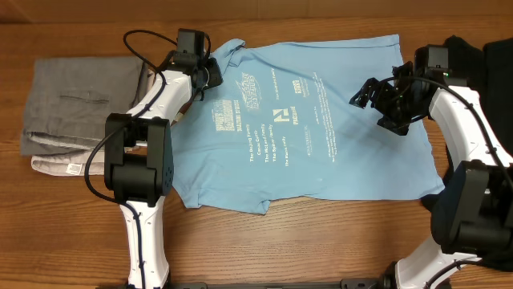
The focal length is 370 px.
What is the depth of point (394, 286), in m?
0.681
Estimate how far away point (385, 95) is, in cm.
77.6
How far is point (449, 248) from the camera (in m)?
0.497
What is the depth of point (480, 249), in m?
0.483
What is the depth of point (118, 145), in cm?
54.9
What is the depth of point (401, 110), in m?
0.740
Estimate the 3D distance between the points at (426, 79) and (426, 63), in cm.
7.8
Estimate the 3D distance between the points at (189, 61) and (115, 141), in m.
0.293
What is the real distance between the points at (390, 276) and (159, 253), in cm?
44.1
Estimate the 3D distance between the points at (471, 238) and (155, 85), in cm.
54.4
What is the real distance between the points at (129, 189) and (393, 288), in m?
0.511
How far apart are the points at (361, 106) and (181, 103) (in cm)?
37.7
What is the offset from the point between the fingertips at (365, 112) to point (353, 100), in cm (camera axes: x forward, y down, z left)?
-2.9, -2.5, 3.6
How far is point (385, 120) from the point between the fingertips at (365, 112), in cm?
8.6
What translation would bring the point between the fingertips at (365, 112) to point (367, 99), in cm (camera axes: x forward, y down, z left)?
-9.0, -2.0, 2.1
